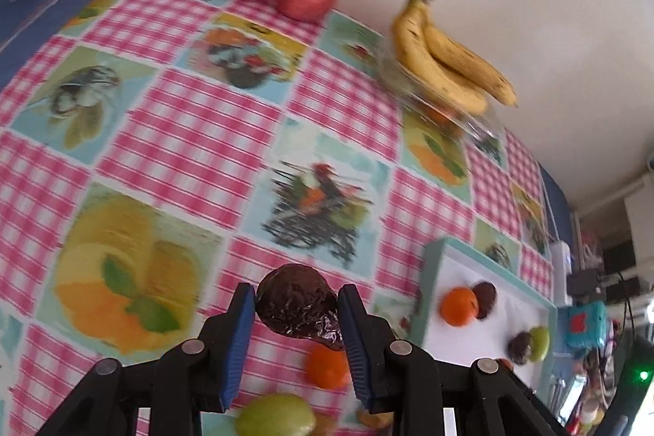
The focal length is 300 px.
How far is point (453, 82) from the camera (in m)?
0.278
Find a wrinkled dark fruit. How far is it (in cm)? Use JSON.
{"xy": [297, 303], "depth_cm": 11.1}
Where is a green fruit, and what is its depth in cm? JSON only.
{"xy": [275, 418], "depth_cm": 14.5}
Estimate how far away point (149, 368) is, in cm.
6.8
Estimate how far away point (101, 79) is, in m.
0.208
